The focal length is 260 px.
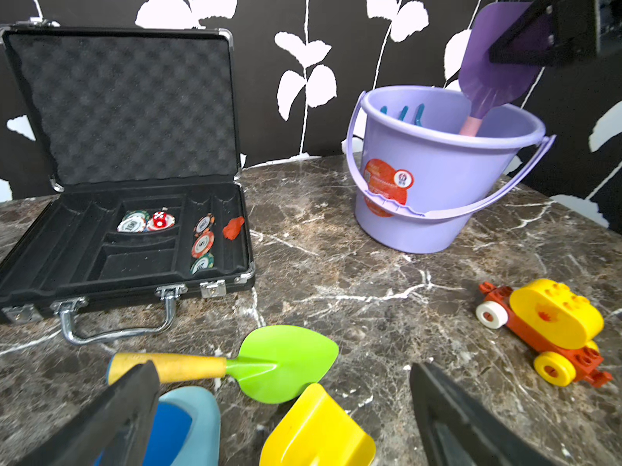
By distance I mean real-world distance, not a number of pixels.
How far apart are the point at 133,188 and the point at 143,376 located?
401 millimetres

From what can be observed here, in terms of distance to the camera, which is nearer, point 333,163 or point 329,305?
point 329,305

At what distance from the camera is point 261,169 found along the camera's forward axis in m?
0.564

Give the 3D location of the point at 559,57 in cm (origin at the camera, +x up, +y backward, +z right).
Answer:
(13.5, -23.5, 20.3)

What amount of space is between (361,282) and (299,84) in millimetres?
413

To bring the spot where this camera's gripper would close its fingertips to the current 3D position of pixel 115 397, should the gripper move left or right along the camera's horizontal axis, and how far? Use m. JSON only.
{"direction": "left", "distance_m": 0.045}

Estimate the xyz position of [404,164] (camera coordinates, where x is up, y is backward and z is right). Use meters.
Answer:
(0.077, -0.322, 0.109)

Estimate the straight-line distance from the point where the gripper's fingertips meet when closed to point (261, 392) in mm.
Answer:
178

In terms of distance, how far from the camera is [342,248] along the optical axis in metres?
0.409

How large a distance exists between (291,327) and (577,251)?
480 mm

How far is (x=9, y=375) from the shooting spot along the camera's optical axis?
22.3 cm

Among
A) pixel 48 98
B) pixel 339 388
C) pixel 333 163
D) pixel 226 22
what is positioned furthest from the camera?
pixel 333 163

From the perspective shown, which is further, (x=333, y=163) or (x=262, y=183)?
(x=333, y=163)

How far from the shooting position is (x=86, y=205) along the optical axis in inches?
14.97

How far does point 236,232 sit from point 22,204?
0.387m

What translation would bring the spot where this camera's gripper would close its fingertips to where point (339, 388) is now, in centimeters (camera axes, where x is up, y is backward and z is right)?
(-9.4, -16.8, 3.7)

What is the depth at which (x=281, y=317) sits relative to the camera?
1.019ft

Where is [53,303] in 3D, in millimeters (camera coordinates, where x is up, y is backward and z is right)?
(-69, -246, -269)

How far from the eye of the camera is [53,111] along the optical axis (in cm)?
33.7

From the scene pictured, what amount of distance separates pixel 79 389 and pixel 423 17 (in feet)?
2.679

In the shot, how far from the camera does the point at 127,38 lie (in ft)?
1.086

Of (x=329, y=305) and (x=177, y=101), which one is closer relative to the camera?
(x=329, y=305)

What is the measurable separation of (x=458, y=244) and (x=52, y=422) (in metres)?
0.531

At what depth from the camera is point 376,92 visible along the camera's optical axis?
40.3cm

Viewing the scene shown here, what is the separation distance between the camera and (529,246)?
461 mm

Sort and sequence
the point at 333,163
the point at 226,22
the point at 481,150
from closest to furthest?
1. the point at 481,150
2. the point at 226,22
3. the point at 333,163

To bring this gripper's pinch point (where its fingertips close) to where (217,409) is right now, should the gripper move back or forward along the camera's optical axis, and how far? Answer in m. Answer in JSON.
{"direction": "forward", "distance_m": 0.124}
